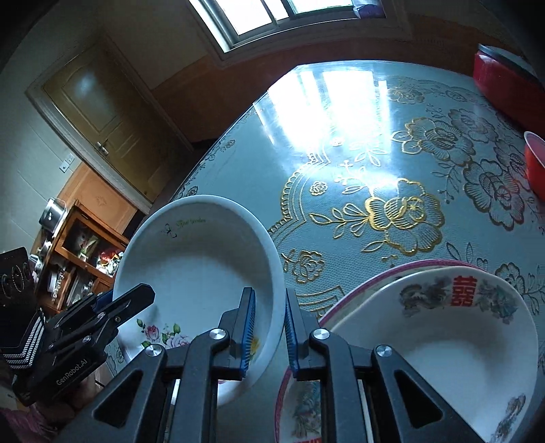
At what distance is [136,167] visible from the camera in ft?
6.16

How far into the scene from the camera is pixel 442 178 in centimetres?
17.0

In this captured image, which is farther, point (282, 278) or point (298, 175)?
point (298, 175)

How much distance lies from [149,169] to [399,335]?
2534mm

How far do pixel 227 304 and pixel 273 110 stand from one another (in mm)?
404

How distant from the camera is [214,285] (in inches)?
5.86

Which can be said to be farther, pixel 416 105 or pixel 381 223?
pixel 416 105

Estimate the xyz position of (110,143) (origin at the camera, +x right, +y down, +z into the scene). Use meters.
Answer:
(-1.645, -0.976, 1.550)

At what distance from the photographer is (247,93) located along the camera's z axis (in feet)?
4.52

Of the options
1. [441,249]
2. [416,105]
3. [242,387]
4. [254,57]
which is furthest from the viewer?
[254,57]

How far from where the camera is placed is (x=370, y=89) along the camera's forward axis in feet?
1.03

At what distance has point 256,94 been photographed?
4.447 feet

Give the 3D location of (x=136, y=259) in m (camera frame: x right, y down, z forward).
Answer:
(-0.119, 0.020, 0.161)

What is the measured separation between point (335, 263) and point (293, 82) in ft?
1.71

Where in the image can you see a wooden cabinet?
[72, 259]

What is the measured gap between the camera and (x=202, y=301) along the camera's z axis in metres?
0.15

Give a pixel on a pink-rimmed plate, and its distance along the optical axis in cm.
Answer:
(361, 290), 12.8 cm

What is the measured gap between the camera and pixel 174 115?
190.6 centimetres

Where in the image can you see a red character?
(464, 291)
